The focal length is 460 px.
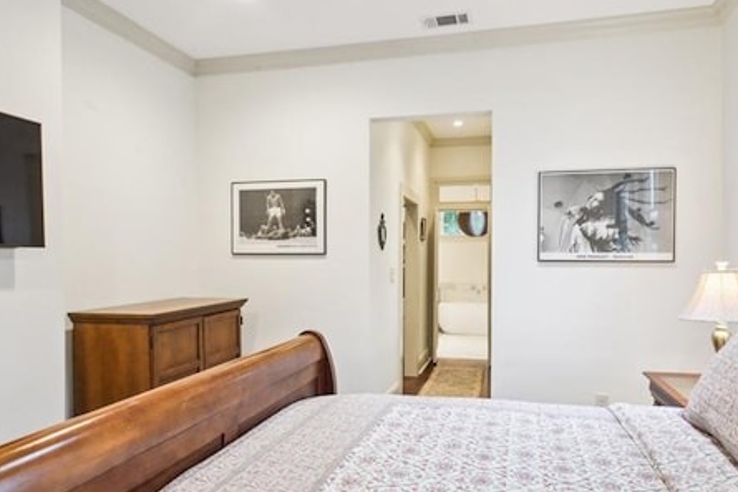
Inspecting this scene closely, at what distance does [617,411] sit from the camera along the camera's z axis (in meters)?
1.64

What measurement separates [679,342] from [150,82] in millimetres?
4028

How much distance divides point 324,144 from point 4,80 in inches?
72.5

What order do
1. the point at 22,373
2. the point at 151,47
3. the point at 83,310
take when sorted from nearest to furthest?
the point at 22,373
the point at 83,310
the point at 151,47

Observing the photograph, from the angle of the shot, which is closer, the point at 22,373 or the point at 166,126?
the point at 22,373

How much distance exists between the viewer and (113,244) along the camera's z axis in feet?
10.3

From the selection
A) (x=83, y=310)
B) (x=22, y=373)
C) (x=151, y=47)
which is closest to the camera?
(x=22, y=373)

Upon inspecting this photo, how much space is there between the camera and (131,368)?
8.87 ft

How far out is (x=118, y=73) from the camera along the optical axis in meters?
3.20

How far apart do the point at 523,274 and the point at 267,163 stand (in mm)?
2119

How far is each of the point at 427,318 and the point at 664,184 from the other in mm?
3067

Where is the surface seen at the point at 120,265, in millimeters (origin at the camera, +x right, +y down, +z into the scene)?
(-1585, 130, 3169)

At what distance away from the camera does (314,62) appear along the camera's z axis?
3593mm

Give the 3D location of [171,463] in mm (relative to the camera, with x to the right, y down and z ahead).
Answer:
(-537, 601, 1334)

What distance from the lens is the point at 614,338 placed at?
9.66 feet

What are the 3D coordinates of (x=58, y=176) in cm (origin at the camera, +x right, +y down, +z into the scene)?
(-160, -36, 260)

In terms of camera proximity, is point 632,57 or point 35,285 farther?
point 632,57

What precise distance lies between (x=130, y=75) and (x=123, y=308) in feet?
5.12

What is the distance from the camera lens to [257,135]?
3.75 metres

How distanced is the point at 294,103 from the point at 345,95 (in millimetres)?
418

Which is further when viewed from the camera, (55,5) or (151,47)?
(151,47)

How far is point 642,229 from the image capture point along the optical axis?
288cm

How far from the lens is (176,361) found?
2.87 metres
